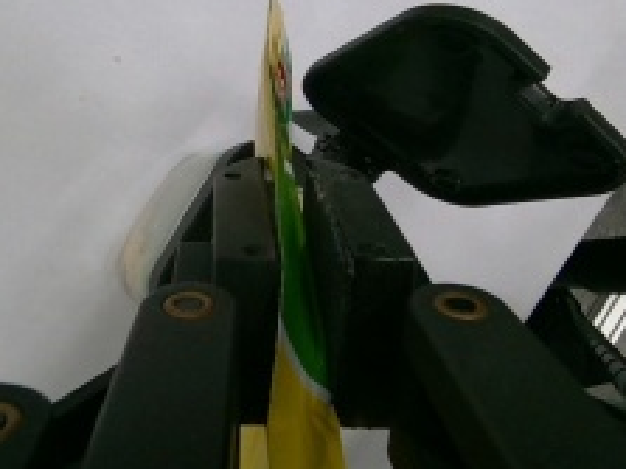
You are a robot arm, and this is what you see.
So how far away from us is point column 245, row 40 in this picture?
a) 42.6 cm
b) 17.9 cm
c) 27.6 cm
c
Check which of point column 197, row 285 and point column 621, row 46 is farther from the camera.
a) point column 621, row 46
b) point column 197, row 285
a
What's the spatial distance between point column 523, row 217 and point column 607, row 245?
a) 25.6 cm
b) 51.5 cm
a
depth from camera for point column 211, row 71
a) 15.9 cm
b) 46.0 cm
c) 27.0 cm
c
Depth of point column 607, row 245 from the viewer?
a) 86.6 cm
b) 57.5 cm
b
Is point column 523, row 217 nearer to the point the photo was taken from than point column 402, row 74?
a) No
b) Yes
a
